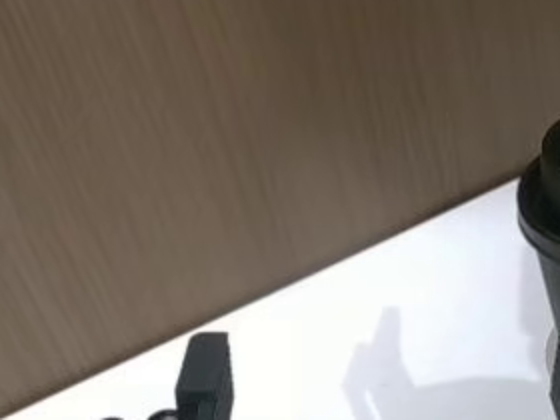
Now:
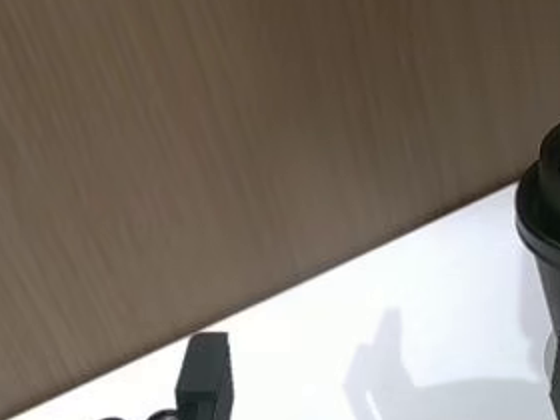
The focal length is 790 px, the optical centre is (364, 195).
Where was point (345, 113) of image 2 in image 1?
[345, 108]
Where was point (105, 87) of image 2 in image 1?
[104, 82]
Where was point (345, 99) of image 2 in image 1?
[345, 94]
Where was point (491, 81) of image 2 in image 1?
[492, 76]
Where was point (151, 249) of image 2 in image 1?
[151, 245]
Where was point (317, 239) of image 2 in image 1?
[317, 234]
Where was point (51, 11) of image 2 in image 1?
[49, 6]
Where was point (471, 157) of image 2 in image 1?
[472, 152]
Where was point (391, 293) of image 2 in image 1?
[392, 289]
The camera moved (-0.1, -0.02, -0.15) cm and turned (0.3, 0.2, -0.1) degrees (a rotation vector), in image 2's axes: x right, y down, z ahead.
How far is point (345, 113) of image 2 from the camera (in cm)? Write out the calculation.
In image 1: (345, 108)
Lens distortion: small
With the camera's turn undone = (345, 108) rotated by (-0.3, -0.2, 0.1) degrees = (342, 112)
Disparity in x = 342 - 345 = -3 px, too small to triangulate
Depth ≈ 39.8 cm
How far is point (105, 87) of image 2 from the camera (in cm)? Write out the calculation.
In image 1: (104, 82)
Lens distortion: small
With the camera's turn undone = (104, 82) rotated by (-0.3, -0.2, 0.1) degrees = (101, 86)
Disparity in x = 101 - 105 = -4 px, too small to triangulate
Depth ≈ 33.8 cm
